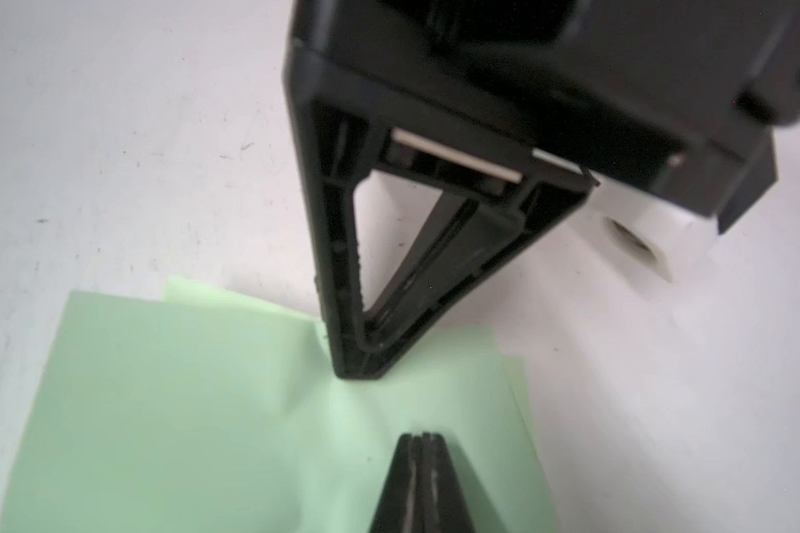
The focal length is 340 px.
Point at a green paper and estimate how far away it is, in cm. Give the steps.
Pixel: (221, 489)
Opposite edges: (26, 428), (524, 428)
Apparent span = 524 - 26 = 498 px
True span ~ 13.5 cm
Distance = focal length * true span / apparent span = 340 * 13.5 / 498 = 9.2 cm
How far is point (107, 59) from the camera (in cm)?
16.3
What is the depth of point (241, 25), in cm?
20.0
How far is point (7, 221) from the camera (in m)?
0.113
